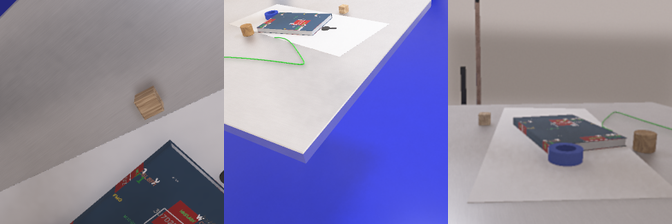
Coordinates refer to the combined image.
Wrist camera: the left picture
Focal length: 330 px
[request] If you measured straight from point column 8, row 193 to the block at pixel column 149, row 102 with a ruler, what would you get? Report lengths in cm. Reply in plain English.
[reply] The direct distance between point column 8, row 193 and the block at pixel column 149, row 102 works out to 25.1 cm.
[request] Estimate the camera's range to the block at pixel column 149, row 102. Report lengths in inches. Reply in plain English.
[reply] The camera sees the block at pixel column 149, row 102 at a depth of 14.4 in.
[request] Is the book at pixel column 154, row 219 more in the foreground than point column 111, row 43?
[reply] no
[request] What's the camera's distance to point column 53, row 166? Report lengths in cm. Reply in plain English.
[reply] Point column 53, row 166 has a depth from the camera of 45.0 cm.
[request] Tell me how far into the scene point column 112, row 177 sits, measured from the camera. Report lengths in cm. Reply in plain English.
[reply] The depth of point column 112, row 177 is 44.6 cm.
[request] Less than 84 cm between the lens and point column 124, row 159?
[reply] yes
